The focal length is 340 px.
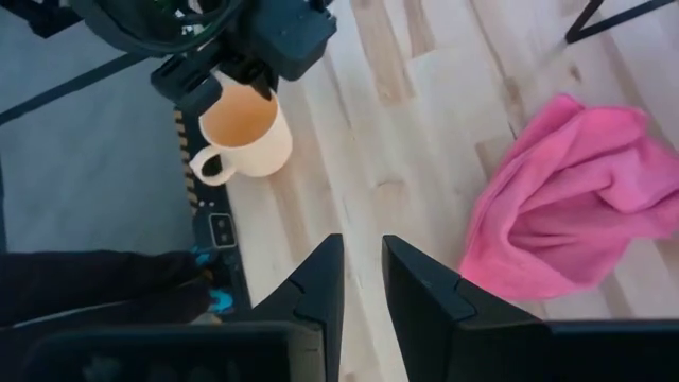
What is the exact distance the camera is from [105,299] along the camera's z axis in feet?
2.92

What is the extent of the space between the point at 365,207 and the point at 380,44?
212 mm

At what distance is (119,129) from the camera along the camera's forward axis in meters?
1.64

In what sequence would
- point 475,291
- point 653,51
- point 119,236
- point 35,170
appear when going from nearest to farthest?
point 475,291 → point 653,51 → point 119,236 → point 35,170

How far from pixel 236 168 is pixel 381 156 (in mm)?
188

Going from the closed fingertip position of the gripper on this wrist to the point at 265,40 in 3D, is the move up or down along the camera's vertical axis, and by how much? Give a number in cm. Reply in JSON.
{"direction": "up", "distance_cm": 12.9}

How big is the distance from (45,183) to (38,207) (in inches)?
4.91

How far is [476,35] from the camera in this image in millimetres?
416

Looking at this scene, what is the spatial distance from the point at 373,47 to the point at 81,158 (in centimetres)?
179.9

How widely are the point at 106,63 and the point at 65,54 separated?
29.5 centimetres

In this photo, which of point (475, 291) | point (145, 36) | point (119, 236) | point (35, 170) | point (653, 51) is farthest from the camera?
point (35, 170)

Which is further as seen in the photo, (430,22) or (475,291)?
(430,22)

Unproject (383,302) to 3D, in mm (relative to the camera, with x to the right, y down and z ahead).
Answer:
(53, 133, 405)

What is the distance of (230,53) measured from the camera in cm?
28.5

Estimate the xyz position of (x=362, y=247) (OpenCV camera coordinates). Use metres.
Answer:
(0.029, 0.070, 0.419)

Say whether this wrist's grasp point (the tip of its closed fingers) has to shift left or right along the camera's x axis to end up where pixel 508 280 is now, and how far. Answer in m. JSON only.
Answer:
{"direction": "right", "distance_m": 0.167}

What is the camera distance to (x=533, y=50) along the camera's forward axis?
39.8 centimetres

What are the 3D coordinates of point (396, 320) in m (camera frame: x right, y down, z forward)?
(0.016, 0.036, 0.094)

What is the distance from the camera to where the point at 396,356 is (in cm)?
39.4

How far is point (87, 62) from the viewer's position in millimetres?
1756

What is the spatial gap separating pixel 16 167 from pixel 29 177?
0.374ft

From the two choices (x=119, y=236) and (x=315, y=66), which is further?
(x=119, y=236)

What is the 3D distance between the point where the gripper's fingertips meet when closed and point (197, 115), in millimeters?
220

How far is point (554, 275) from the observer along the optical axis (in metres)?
0.34

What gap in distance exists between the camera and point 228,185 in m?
0.47

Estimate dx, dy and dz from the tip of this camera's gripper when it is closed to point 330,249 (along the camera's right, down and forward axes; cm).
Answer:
(-1.3, -0.3, -1.7)
